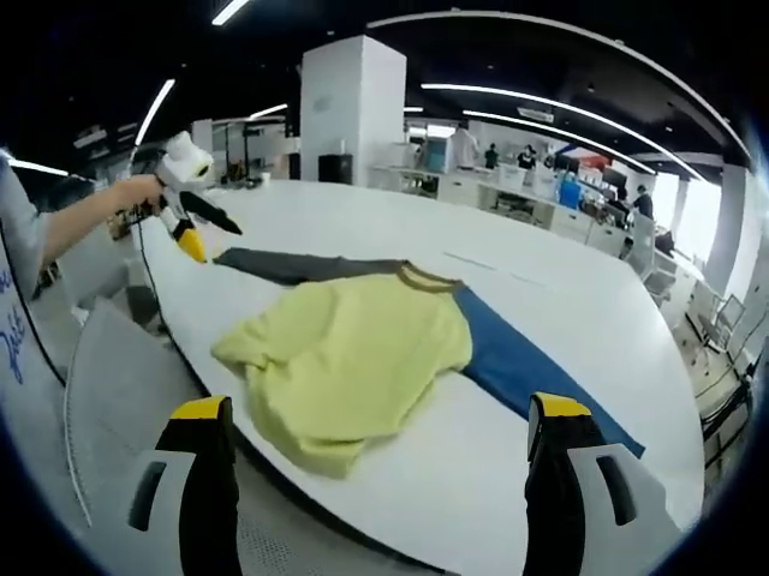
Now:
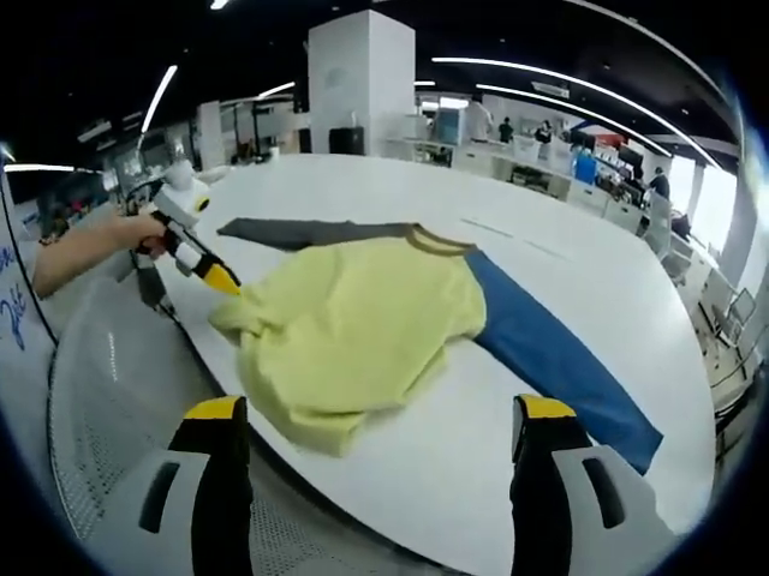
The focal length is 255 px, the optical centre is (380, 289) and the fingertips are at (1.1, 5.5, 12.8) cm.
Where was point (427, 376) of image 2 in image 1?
[420, 406]
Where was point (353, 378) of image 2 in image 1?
[354, 410]
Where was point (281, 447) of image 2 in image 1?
[291, 472]
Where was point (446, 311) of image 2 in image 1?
[435, 346]
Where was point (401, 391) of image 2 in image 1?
[397, 421]
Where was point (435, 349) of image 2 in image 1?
[426, 382]
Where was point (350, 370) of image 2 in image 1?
[350, 402]
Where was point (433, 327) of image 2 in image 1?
[423, 361]
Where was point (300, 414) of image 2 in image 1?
[309, 443]
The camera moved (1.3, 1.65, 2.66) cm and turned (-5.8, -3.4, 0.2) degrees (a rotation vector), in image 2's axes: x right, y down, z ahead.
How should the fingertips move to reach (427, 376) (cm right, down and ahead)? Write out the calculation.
Match in image 1: (420, 406)
Lens distortion: small
Without the rotation = (420, 406) rotated by (5.8, 3.4, -0.2) degrees = (434, 377)
Shift in x = 434 - 427 = 7 px, too small to triangulate
Depth: about 24.4 cm
Right of the camera: about 4.8 cm
Down from the camera: about 8.8 cm
Offset = (right, down, depth) - fingertips = (4.8, 8.8, 24.4) - (1.1, 5.5, 12.8) = (3.7, 3.3, 11.6) cm
If I closed now, would that point be between the fingertips? no
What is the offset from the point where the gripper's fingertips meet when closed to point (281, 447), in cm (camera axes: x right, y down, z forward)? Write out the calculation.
Match in image 1: (291, 472)
Lens distortion: too large to triangulate
Depth: about 18.1 cm
Right of the camera: about -8.7 cm
Down from the camera: about 13.9 cm
Offset = (right, down, depth) - fingertips = (-8.7, 13.9, 18.1) - (1.1, 5.5, 12.8) = (-9.8, 8.4, 5.3) cm
If I closed now, would that point be between the fingertips? no
